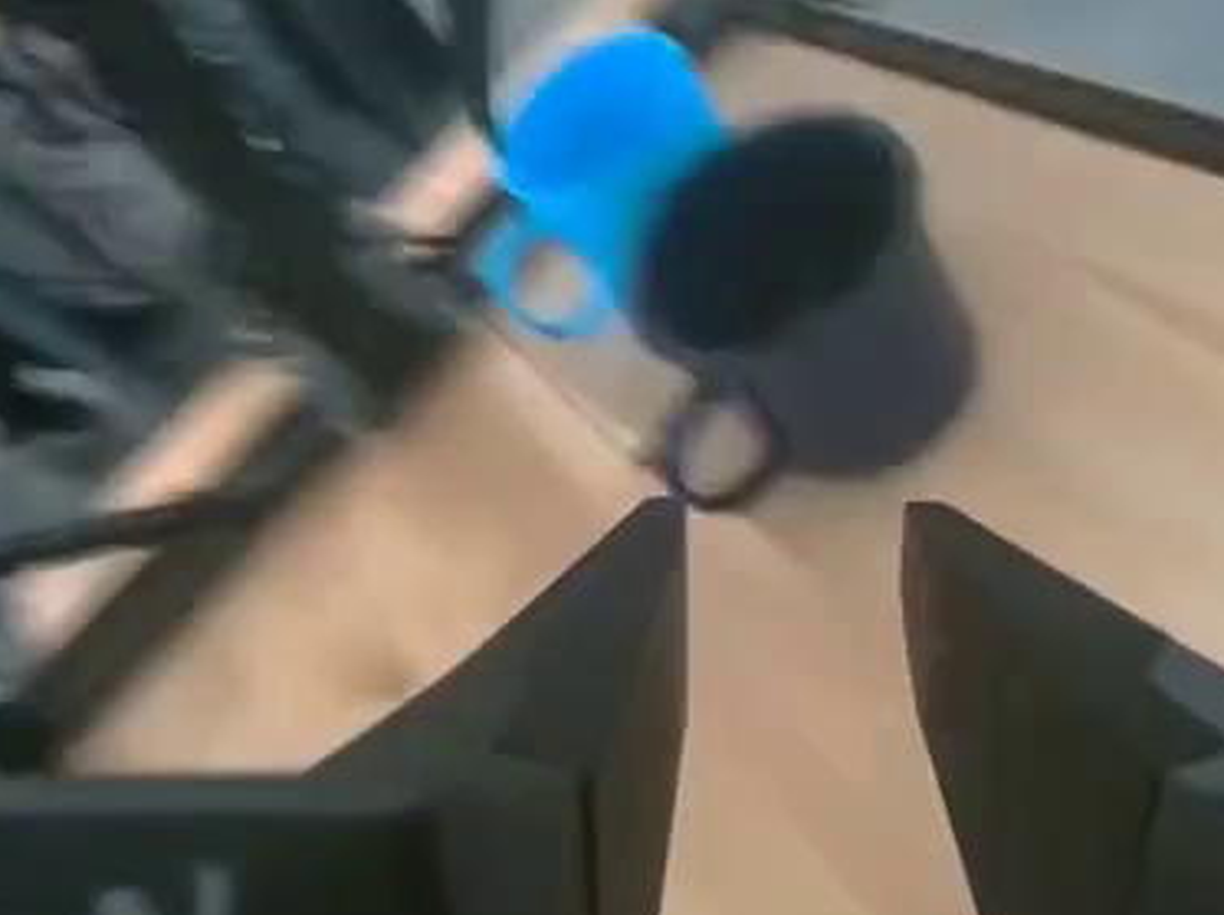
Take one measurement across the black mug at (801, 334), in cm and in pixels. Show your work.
Physical span ≈ 12.5 cm
Opposite edges: (751, 131), (837, 475)
Span in the image = √((837 - 751)² + (475 - 131)²) = 355 px
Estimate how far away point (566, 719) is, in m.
0.06
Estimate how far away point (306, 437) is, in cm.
76.3
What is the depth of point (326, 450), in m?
0.77
